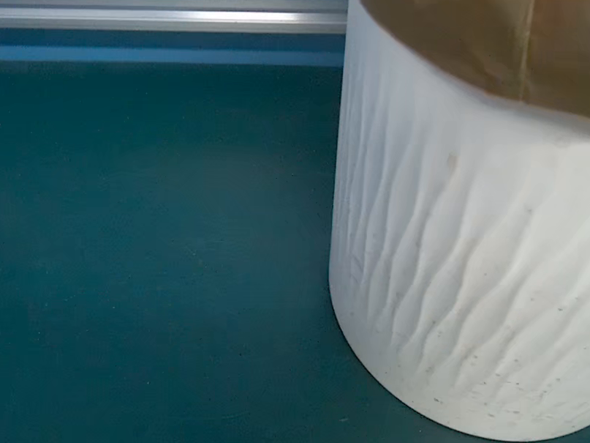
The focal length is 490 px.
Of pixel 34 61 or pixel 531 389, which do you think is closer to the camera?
pixel 531 389

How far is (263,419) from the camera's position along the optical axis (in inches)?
11.65

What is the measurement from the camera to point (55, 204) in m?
0.389

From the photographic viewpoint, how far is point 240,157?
1.422 ft

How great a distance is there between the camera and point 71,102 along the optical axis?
463 mm

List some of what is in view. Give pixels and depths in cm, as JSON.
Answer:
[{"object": "cream bin", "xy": [560, 274], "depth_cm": 17.9}]

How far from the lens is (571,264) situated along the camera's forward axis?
173 millimetres

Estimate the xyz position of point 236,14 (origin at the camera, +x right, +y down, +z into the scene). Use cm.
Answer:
(-5.1, -15.2, 42.6)

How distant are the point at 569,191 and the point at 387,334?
0.466ft

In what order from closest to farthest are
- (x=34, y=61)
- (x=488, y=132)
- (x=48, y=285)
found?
1. (x=488, y=132)
2. (x=48, y=285)
3. (x=34, y=61)

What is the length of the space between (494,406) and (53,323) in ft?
0.933

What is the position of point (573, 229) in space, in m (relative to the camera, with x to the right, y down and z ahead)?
(0.087, 0.004, 0.163)

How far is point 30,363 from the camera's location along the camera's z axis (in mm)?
307

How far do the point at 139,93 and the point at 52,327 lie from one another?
0.768ft

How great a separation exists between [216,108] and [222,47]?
0.214ft

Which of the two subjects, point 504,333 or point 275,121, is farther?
point 275,121

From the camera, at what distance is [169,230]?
1.248ft

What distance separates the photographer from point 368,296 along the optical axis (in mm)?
275
